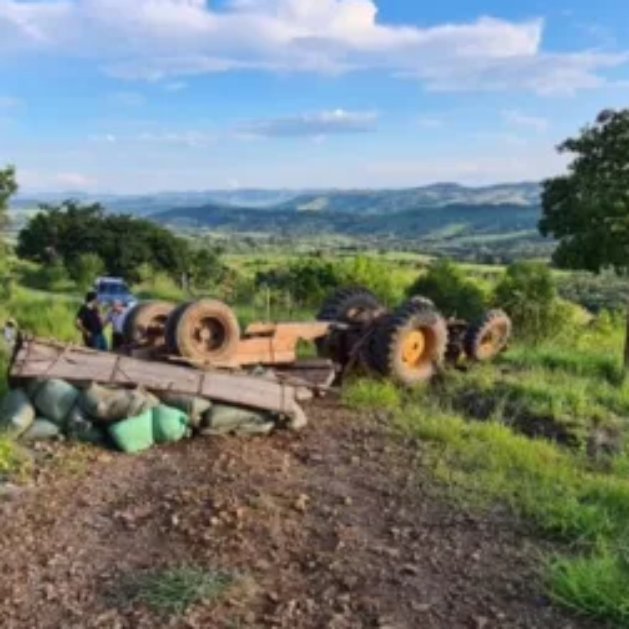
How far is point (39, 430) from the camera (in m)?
5.684
